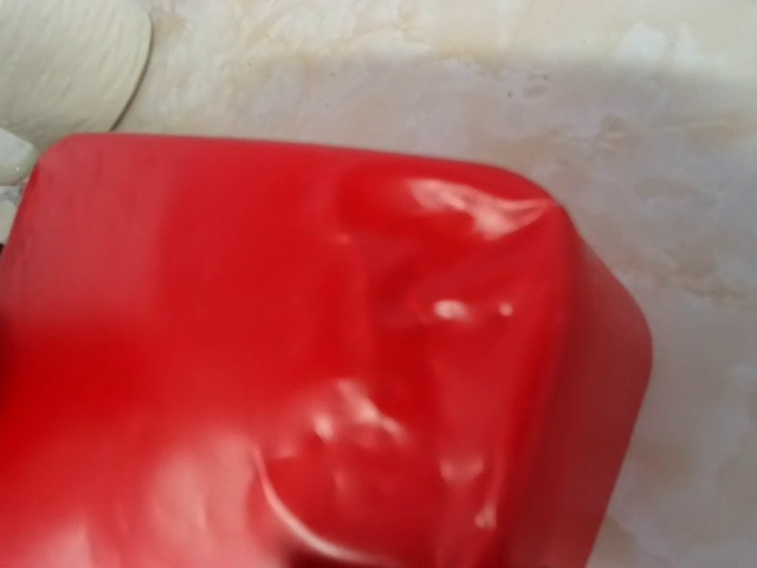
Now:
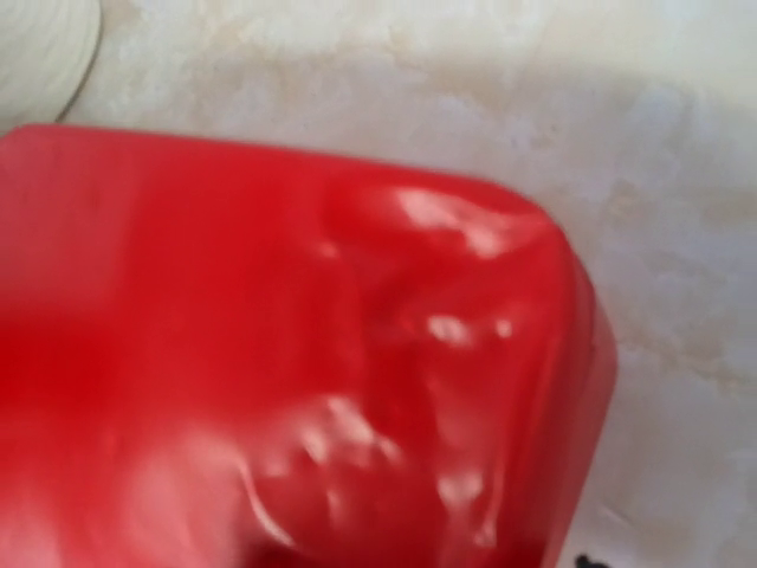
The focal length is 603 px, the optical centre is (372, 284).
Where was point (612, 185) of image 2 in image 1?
[601, 121]
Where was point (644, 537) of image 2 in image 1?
[644, 461]
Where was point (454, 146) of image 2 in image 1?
[456, 104]
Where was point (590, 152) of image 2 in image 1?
[580, 93]
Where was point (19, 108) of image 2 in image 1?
[78, 114]
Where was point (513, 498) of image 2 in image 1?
moved
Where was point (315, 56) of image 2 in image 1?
[334, 41]
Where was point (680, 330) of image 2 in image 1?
[672, 251]
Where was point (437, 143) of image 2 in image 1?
[440, 104]
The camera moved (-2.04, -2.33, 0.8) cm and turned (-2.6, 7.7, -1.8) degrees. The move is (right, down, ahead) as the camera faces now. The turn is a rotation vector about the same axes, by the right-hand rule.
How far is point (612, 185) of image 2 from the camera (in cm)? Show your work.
Match in image 1: (601, 121)
Lens distortion: too large to triangulate
Depth ≈ 14.9 cm
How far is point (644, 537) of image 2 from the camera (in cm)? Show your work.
Match in image 1: (644, 461)
Lens distortion: too large to triangulate
Depth ≈ 12.7 cm
